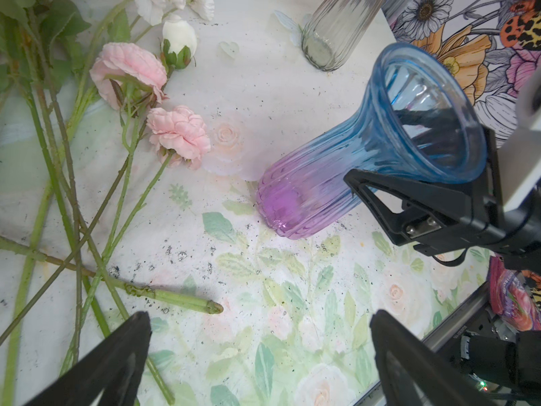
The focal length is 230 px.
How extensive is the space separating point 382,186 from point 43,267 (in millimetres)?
319

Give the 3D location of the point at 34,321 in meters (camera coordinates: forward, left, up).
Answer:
(0.203, 0.217, -0.102)

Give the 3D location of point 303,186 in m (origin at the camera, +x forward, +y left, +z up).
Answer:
(0.245, -0.035, 0.017)

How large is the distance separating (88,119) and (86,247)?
14.3cm

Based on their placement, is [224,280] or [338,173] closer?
[338,173]

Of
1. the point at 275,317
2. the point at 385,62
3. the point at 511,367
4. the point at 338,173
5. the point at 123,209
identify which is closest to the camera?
the point at 385,62

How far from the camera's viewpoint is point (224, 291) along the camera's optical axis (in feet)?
0.922

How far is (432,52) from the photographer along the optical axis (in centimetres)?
63.5

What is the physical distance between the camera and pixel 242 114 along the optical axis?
356 millimetres

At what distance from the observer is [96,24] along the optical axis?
0.294 metres

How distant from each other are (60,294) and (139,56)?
0.241m

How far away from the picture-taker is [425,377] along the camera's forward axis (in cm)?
6.9

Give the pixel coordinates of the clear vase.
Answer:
(335,31)

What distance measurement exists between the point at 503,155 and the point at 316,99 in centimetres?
31.1

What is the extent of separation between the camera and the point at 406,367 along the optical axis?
0.256 feet

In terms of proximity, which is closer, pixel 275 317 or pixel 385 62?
pixel 385 62

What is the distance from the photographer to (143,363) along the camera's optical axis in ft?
0.298

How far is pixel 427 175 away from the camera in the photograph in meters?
0.161
